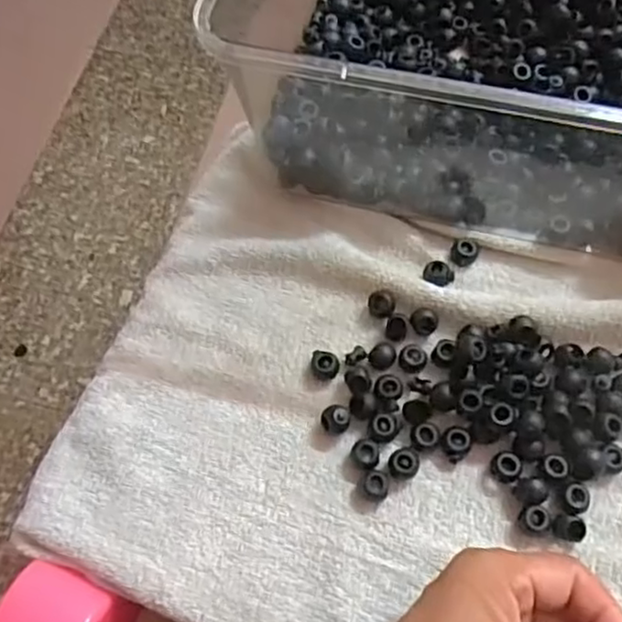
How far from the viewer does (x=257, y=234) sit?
16.94 inches

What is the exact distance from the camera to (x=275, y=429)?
14.64 inches

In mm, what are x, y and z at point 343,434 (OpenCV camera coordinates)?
(17, 66, 367)

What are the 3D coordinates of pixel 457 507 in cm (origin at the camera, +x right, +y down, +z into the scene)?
(7.5, 10.1, 35.4)

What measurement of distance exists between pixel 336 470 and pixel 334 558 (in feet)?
0.142

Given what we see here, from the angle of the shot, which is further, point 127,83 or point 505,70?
point 127,83

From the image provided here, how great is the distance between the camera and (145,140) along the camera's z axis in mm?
1101

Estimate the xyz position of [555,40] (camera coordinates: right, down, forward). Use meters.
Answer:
(0.161, -0.178, 0.451)

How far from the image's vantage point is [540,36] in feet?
1.489

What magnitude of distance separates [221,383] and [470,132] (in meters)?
0.214

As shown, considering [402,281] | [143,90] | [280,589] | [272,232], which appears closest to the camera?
[280,589]

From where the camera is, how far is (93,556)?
34.8 cm

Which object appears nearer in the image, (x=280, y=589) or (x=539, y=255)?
(x=280, y=589)

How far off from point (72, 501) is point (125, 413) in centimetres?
5.1

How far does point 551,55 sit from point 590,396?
8.86 inches

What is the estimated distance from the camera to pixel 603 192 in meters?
0.400

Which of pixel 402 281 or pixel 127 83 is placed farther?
pixel 127 83

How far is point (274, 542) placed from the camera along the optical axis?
0.349 metres

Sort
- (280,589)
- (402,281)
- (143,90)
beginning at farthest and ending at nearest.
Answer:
(143,90) > (402,281) > (280,589)

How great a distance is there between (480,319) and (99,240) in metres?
0.755

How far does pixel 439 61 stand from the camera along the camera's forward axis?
46.2 cm

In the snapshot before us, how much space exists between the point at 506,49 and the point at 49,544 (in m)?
0.406

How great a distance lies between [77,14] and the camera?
146.2 cm
